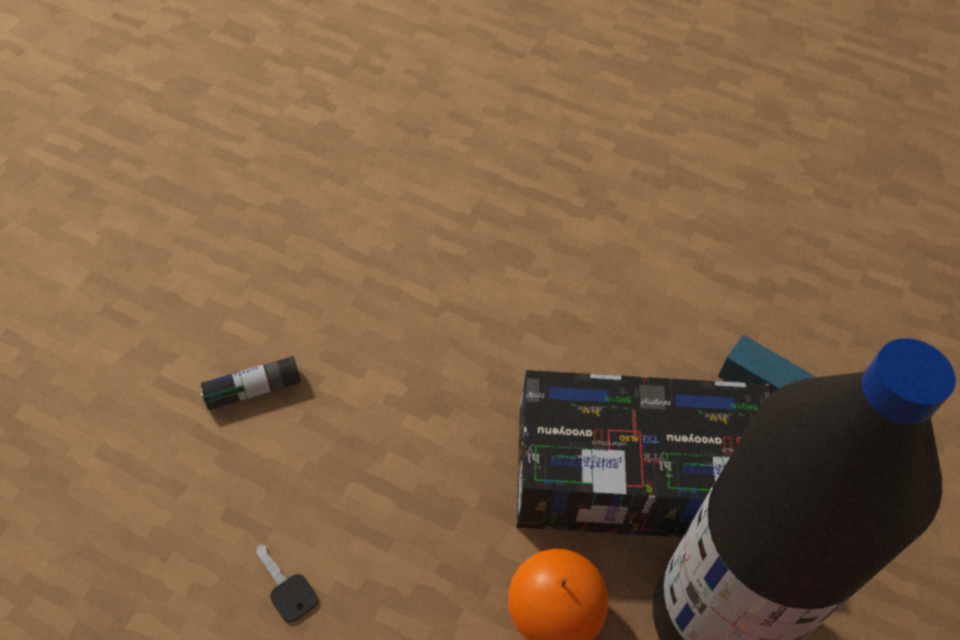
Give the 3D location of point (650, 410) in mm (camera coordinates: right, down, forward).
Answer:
(115, 61, 631)

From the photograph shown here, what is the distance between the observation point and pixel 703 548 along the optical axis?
0.500 meters

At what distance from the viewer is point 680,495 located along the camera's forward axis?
597mm

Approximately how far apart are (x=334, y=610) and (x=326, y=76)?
20.23 inches

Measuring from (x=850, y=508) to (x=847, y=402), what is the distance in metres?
0.046

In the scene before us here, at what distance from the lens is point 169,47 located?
3.002 feet

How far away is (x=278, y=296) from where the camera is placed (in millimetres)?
752

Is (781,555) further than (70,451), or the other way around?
(70,451)

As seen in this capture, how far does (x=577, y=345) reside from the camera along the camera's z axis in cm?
73.6

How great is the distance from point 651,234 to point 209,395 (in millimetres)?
386

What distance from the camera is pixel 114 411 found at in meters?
0.689

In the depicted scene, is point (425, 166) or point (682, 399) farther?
point (425, 166)

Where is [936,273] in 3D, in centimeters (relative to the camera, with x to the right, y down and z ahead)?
(38.4, -3.9, 79.0)

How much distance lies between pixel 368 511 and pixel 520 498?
0.110 m

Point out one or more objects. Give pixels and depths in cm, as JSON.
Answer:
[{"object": "box", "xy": [625, 449], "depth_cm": 61.4}, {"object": "bottle", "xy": [811, 502], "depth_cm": 40.1}]

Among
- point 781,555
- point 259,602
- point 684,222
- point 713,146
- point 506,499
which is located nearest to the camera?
point 781,555

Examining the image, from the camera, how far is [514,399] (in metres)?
0.707

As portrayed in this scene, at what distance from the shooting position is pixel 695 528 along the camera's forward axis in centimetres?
51.9
